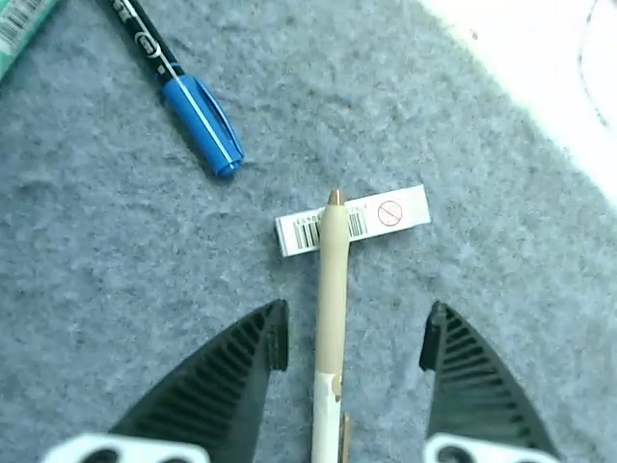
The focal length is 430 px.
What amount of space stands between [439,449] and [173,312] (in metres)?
0.123

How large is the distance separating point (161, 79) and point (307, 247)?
0.084m

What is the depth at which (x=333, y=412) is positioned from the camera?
16.2cm

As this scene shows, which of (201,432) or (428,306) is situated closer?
(201,432)

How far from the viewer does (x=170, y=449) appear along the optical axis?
0.072 meters

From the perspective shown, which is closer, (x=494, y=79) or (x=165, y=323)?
(x=165, y=323)

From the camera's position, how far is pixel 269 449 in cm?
17.4

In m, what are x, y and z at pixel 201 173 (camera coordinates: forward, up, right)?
(0.174, 0.024, -0.047)

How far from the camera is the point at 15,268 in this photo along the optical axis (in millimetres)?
165

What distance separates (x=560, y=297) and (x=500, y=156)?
0.067m

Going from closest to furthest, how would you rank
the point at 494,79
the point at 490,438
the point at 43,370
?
the point at 490,438 < the point at 43,370 < the point at 494,79

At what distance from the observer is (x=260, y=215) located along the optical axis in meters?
0.176

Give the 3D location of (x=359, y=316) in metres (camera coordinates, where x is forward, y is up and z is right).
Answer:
(0.179, -0.035, 0.016)

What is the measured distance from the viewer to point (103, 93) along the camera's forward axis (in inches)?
6.74

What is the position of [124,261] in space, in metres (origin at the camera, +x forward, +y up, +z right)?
(0.168, -0.012, -0.076)

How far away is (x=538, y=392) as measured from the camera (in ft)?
0.617

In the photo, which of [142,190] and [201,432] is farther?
[142,190]

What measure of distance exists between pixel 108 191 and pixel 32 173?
3.0 cm

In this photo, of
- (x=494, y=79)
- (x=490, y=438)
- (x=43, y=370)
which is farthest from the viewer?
(x=494, y=79)

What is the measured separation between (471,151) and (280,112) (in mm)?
84

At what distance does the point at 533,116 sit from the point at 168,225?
6.52 inches

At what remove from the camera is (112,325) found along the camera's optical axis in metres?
0.167

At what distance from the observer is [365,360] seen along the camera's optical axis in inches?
7.06
